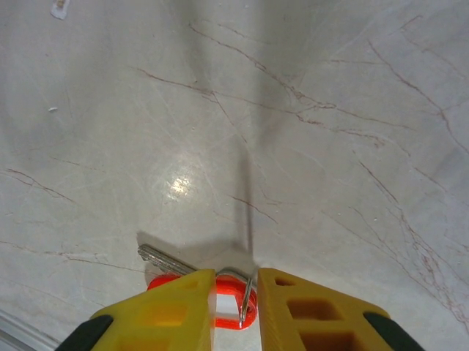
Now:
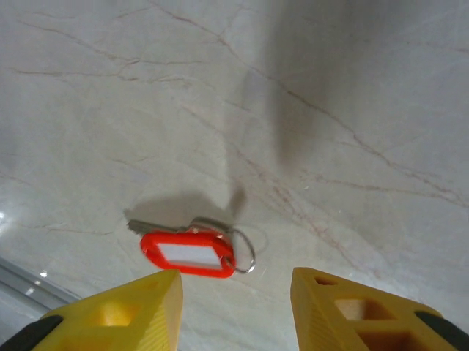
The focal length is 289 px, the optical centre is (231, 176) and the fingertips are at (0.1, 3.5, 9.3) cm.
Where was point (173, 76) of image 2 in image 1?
[367, 132]
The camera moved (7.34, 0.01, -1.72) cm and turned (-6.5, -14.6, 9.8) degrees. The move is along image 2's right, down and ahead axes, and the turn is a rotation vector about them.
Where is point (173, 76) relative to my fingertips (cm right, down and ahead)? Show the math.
In image 1: (367, 132)
Lens distortion: small
With the camera's turn undone = (367, 132) rotated by (6.5, 14.6, -9.8) degrees = (463, 52)
Disparity in x = 463 − 173 = 290 px
Pixels from centre = 463 − 231 = 232 px
Depth = (focal length × move right − pixels from centre × move ahead) / disparity = (289 × 7.34 − 232 × (-1.72)) / 290 = (2121.26 − (-399.04)) / 290 = 2520.3 / 290 = 8.7 cm
Right of the camera = (x − centre x) × depth / focal length = (173 − 231) × 8.7 / 289 = -1.7 cm
Down from the camera = (y − centre y) × depth / focal length = (76 − 176) × 8.7 / 289 = -3.0 cm
Offset = (right, down, depth) − fingertips = (-1.7, -3.0, 8.7) − (0.1, 3.5, 9.3) = (-1.8, -6.5, -0.6) cm
Is that point where the fingertips would close? no
